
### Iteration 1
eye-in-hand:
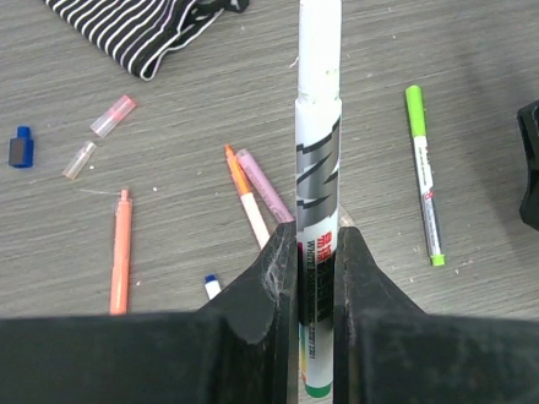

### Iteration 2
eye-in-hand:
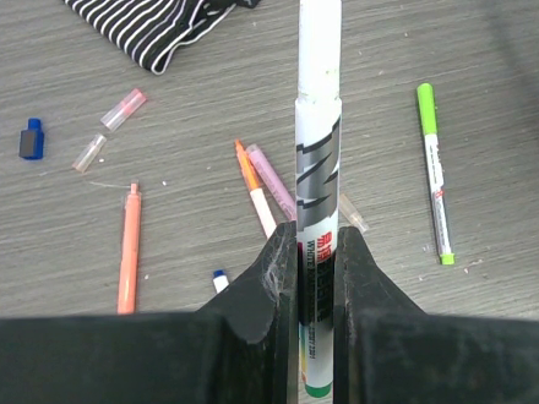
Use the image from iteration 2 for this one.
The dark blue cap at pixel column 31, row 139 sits 39.4 centimeters from the camera.
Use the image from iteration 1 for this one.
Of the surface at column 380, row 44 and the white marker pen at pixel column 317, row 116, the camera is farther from the surface at column 380, row 44.
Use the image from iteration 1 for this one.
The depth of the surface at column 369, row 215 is 36.3 centimeters.
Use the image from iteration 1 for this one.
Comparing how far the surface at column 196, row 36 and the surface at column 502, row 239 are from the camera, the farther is the surface at column 196, row 36.
